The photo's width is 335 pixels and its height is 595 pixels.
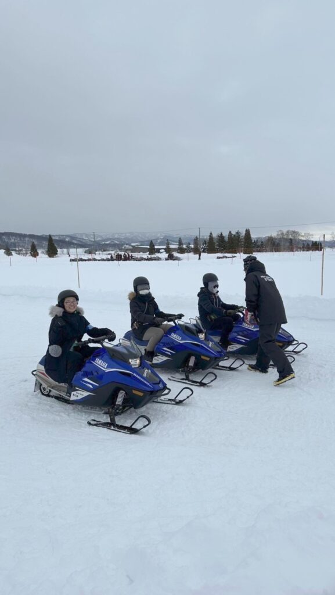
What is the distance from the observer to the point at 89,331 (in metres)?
5.03

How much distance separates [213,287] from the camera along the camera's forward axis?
6723mm

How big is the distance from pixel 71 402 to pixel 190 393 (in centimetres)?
171

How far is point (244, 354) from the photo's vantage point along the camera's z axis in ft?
21.8

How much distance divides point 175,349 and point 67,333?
1.93 metres

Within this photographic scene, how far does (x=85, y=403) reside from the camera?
4449mm

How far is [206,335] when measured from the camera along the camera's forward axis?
5957mm

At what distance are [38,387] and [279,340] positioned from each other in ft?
13.6

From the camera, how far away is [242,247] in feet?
252

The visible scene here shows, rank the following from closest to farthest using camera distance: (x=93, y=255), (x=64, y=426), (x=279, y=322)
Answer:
(x=64, y=426)
(x=279, y=322)
(x=93, y=255)

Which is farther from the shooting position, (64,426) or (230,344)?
(230,344)

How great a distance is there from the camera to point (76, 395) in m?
4.48

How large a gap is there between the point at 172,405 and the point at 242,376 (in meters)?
1.70

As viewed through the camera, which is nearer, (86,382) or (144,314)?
(86,382)

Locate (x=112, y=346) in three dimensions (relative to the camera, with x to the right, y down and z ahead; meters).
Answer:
(-0.72, 0.64, 4.59)

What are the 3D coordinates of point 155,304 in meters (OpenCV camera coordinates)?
(-0.23, 0.14, 6.59)

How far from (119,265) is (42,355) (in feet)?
89.1

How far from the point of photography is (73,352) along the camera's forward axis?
4.68 m

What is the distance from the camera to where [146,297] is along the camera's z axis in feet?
20.9

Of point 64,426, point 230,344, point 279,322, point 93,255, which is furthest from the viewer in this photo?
point 93,255

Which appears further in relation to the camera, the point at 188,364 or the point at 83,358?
the point at 188,364

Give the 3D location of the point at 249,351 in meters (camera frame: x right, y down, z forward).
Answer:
(1.55, 1.01, 6.59)

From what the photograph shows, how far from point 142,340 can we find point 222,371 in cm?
152
